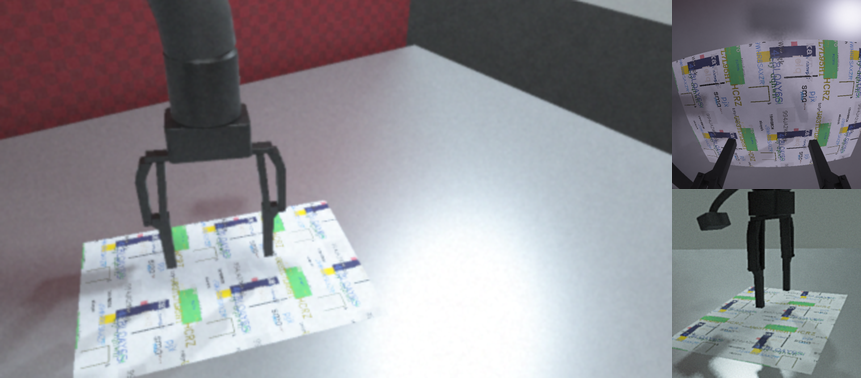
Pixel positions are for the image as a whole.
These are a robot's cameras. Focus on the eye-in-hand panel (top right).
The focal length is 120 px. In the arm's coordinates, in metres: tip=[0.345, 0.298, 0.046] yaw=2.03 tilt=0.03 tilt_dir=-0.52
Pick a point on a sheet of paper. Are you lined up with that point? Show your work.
Sheet of paper: pixel (777, 99)
Where the gripper would land: (773, 128)
Gap right in the image ~ 0.005 m
Gap up in the image ~ 0.044 m
Image right, in the arm's axes = (cos(yaw), sin(yaw)) = (cos(2.03), sin(2.03)) = (-0.443, 0.896)
Image up, in the arm's axes = (-sin(yaw), cos(yaw)) = (-0.896, -0.443)
Move = gap right * image right + gap up * image up = 0.005 * (-0.443, 0.896) + 0.044 * (-0.896, -0.443) = (-0.042, -0.015) m
Goal = tip + move = (0.345, 0.298) + (-0.042, -0.015) = (0.303, 0.283) m
Length of the move = sqrt((-0.042)**2 + (-0.015)**2) = 0.045 m
Lined up (within 0.02 m)? 0.045 >= 0.02, so no
